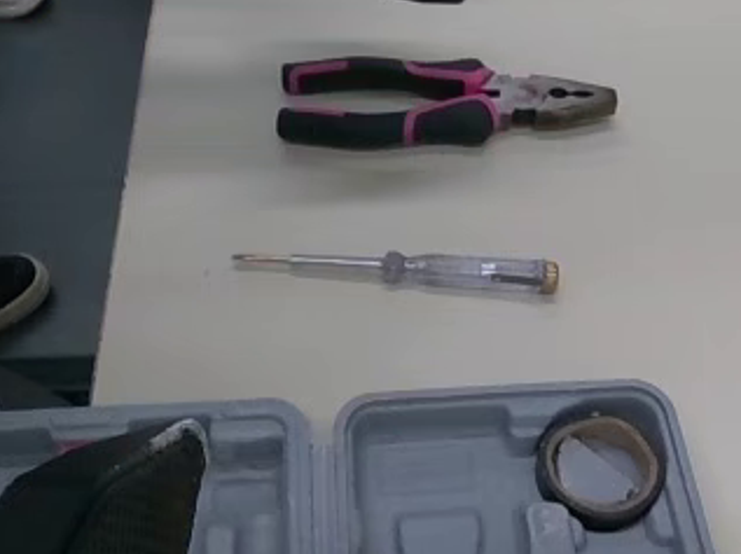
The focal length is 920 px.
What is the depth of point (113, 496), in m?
0.075
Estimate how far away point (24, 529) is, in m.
0.069
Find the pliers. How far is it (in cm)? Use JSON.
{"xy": [482, 101], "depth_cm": 41.0}
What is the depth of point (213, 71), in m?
0.442
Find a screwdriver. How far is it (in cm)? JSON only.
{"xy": [456, 272], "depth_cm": 37.1}
